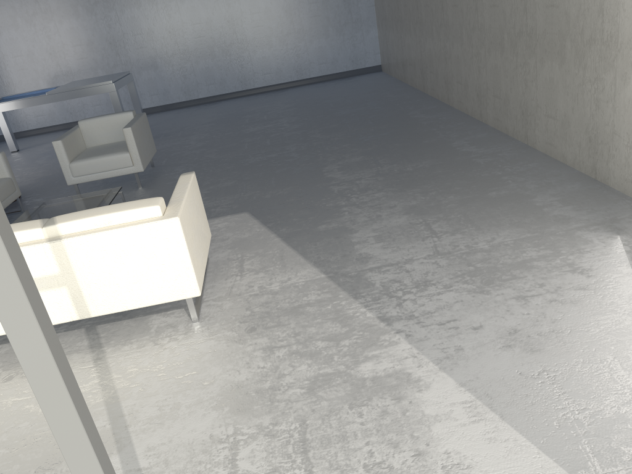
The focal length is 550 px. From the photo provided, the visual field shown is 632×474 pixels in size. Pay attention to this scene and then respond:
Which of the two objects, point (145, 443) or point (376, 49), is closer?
point (145, 443)

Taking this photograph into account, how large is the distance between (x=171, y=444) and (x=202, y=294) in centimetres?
113

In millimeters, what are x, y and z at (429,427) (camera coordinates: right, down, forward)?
(401, 671, 1928)

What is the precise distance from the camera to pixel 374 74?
959 cm

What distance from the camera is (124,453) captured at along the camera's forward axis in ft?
6.75

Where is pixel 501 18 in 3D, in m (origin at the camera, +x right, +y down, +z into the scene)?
(1.58, -1.86, 4.65)

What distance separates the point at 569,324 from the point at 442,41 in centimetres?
473

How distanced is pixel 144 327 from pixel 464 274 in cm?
171

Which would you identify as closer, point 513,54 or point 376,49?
point 513,54

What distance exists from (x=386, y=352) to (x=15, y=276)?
1811 millimetres

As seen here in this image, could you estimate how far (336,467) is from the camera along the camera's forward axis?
1834 millimetres

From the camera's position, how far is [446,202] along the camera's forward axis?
148 inches

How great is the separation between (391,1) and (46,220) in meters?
6.93

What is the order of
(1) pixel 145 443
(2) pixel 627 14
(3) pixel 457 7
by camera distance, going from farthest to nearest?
(3) pixel 457 7
(2) pixel 627 14
(1) pixel 145 443

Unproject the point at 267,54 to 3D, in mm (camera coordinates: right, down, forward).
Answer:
(-838, -3167, 9472)

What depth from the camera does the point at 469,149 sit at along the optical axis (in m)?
4.78

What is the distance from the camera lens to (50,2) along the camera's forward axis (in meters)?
8.82

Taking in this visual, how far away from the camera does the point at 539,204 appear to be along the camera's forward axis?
11.4ft

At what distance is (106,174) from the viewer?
208 inches

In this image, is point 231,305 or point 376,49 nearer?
point 231,305

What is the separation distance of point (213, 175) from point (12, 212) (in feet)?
6.43

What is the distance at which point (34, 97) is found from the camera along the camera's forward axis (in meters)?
7.10

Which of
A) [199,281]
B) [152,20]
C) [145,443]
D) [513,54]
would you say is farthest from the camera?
[152,20]
